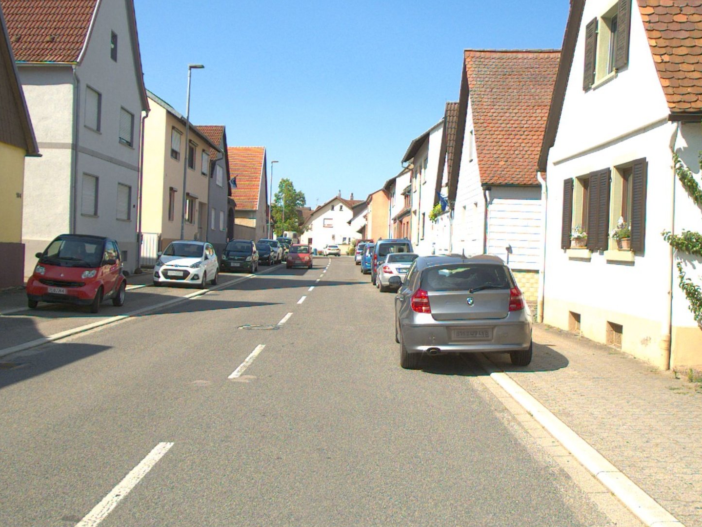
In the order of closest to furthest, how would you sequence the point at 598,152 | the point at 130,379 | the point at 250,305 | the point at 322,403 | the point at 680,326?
the point at 322,403
the point at 130,379
the point at 680,326
the point at 598,152
the point at 250,305

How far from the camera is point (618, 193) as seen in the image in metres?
12.5

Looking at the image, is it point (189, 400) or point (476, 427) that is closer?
point (476, 427)

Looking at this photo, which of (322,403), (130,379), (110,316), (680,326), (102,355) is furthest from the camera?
(110,316)

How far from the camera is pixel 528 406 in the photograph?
25.4ft

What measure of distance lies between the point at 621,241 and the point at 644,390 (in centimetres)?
381

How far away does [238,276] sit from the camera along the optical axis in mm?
35585

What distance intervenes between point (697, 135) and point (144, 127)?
31543 millimetres

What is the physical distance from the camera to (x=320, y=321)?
1655 centimetres

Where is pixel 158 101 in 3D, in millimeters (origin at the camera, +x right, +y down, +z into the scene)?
(-8999, -7238, 37195)

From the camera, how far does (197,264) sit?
26.6 meters

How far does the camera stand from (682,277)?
9.86 metres

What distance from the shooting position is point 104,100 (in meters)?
27.8

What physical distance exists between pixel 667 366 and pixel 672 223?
5.69ft

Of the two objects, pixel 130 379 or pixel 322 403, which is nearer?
pixel 322 403

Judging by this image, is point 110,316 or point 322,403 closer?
point 322,403

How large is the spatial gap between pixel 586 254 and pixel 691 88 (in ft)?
14.2

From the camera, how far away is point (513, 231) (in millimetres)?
22899

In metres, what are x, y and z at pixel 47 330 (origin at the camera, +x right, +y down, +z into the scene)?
(-5.20, 1.09, 13.74)

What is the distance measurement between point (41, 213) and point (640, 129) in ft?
63.8

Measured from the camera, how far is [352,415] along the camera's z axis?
289 inches

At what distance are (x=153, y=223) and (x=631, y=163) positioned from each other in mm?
28944

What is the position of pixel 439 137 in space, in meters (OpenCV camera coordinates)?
(4.66, -6.37, 41.36)
